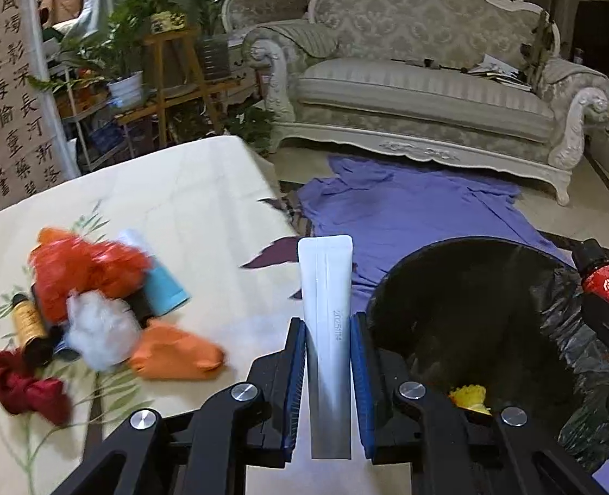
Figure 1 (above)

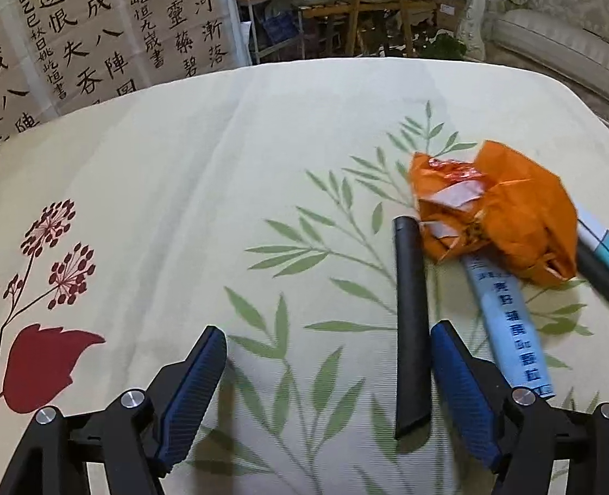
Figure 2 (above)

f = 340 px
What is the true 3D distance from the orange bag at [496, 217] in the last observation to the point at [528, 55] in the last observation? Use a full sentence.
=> In the real scene, the orange bag at [496, 217] in the last observation and the point at [528, 55] in the last observation are separated by 1.53 metres, point to point.
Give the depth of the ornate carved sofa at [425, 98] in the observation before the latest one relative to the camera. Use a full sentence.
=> The ornate carved sofa at [425, 98] in the observation before the latest one is at a depth of 1.31 metres.
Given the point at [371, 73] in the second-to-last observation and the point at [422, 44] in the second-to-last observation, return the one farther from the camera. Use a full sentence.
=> In terms of distance to the camera, between the point at [371, 73] in the second-to-last observation and the point at [422, 44] in the second-to-last observation the larger belongs to the point at [422, 44] in the second-to-last observation.
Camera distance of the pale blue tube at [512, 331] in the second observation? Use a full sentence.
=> The pale blue tube at [512, 331] in the second observation sits 0.10 metres from the camera.
